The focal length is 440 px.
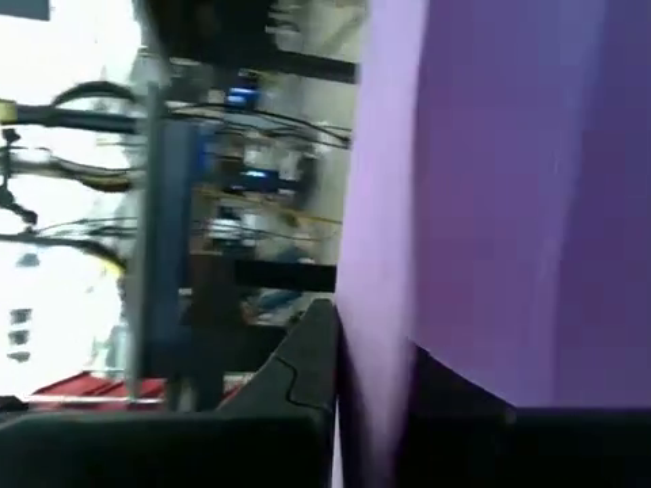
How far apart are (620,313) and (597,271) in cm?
1.6

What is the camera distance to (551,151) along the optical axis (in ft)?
0.561

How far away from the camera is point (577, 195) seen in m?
0.167

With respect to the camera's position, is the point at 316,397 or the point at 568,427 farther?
the point at 316,397

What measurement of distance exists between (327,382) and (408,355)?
16mm

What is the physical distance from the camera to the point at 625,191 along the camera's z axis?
16.5 cm

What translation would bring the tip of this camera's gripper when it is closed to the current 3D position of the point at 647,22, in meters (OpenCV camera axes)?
(0.113, -0.099, 0.057)

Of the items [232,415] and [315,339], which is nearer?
[232,415]

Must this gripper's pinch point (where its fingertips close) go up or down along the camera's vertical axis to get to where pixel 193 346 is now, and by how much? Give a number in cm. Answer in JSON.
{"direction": "down", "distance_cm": 13.9}

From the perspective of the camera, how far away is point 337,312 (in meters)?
0.096

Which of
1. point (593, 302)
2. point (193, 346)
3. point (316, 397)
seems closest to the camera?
point (316, 397)

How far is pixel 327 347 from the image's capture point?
0.255 feet

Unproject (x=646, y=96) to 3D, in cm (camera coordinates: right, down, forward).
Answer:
(11.5, -5.3, 16.5)

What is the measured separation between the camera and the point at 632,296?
161 millimetres

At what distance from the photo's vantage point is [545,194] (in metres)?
0.170

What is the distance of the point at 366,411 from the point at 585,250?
12.7 centimetres

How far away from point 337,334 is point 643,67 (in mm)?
161

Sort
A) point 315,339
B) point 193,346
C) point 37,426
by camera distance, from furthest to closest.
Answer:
point 193,346
point 315,339
point 37,426

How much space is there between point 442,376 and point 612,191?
13.6 cm

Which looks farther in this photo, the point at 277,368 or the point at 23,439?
the point at 277,368

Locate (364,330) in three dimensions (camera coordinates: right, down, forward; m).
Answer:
(0.007, 0.017, 0.085)

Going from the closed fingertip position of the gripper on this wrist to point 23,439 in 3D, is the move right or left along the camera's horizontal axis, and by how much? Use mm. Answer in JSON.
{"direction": "left", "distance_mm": 27}

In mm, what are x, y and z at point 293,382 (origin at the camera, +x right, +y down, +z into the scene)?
(-5, 20, 64)

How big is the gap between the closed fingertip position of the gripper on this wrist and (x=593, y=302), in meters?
0.106

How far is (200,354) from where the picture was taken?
2.208 ft

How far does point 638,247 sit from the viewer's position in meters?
0.162
